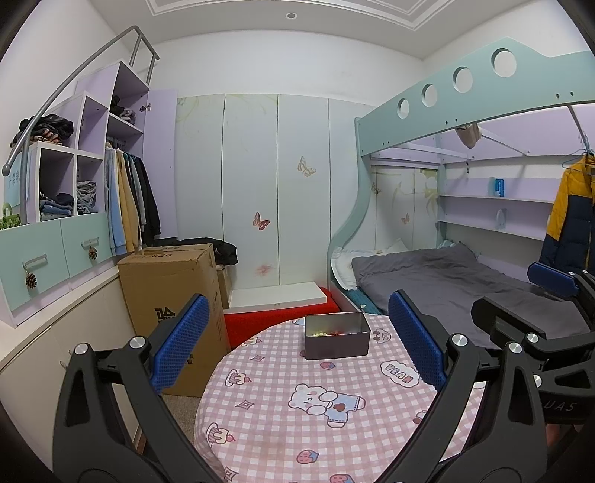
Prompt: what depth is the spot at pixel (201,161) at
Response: 146.9 cm

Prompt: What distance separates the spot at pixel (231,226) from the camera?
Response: 158.0 cm

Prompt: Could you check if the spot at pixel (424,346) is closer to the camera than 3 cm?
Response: no

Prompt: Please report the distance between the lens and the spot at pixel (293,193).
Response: 164.0 cm

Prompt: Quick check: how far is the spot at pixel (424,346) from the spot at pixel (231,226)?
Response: 159.8 cm

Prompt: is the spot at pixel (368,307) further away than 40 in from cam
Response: yes

